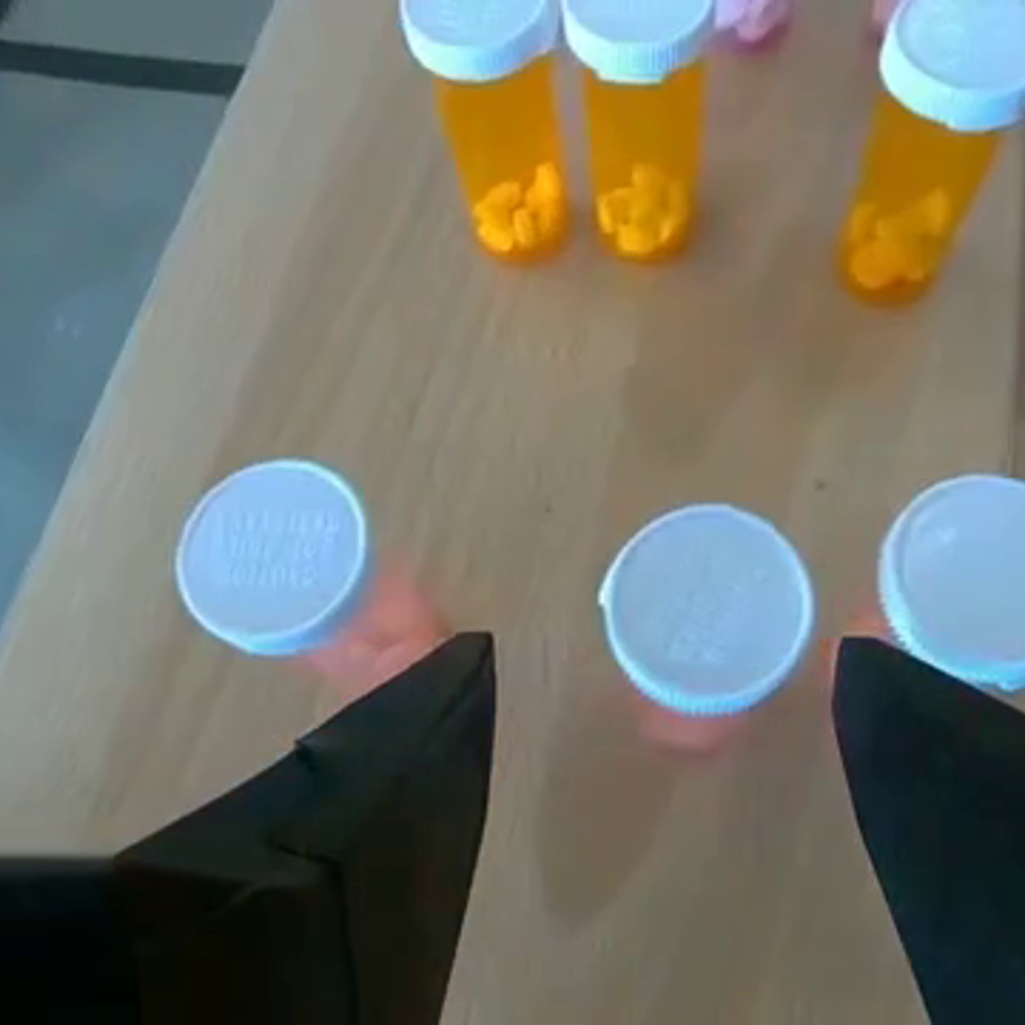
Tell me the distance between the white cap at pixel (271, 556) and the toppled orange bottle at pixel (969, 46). 132 millimetres.
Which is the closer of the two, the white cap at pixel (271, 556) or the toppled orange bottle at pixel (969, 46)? The white cap.
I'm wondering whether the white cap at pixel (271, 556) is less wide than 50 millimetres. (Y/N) Y.
